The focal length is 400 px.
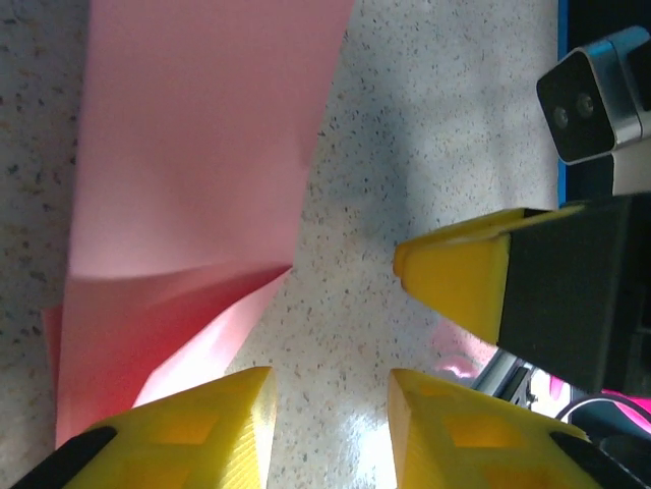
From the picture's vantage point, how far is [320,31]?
170 millimetres

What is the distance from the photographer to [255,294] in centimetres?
15.6

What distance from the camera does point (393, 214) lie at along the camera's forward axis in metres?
0.22

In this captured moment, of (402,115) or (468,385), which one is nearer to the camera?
(402,115)

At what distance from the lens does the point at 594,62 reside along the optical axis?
5.66 inches

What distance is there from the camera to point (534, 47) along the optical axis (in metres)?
0.37

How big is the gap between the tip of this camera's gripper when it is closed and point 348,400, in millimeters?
123

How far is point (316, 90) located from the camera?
17.1 centimetres

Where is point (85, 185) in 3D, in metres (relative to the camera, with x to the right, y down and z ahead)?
(-0.066, -0.016, 0.109)

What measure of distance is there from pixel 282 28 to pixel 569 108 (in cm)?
12.2

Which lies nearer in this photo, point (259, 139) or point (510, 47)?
point (259, 139)

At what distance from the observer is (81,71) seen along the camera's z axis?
107 millimetres

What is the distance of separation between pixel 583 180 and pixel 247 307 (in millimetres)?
527

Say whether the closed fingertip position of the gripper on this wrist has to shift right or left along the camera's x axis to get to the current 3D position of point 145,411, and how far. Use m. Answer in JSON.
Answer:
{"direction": "left", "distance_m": 0.033}

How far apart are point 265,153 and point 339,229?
2.13 inches

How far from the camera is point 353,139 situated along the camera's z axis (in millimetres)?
191

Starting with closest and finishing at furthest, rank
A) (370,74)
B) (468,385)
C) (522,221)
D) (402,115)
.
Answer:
(522,221) → (370,74) → (402,115) → (468,385)

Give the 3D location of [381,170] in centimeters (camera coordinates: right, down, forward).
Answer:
(3.0, -3.9, 21.0)

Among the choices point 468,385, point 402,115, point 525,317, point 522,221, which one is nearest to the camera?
point 525,317

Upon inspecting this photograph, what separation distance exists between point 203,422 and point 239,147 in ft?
0.33

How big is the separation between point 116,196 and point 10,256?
30 millimetres

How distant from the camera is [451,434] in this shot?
0.228 ft

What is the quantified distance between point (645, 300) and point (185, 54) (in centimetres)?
16.4

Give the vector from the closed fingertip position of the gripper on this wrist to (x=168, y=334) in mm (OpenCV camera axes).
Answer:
(-54, -4, 38)

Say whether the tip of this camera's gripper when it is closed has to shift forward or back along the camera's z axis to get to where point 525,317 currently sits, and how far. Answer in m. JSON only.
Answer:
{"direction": "forward", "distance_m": 0.027}

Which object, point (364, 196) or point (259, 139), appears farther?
point (364, 196)

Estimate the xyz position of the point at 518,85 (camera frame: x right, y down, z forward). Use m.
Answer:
(0.170, -0.140, 0.346)
